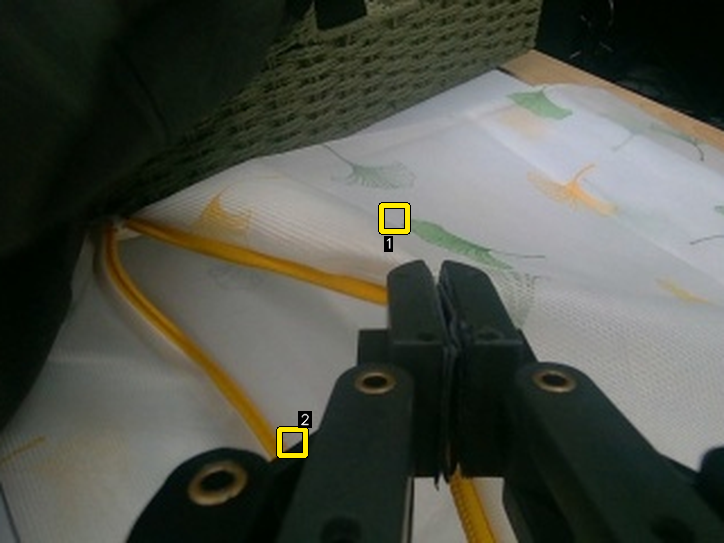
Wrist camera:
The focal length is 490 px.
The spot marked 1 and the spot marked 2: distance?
14.2 centimetres.

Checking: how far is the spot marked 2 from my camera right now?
19.8 centimetres.

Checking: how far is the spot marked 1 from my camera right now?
28.8 centimetres.

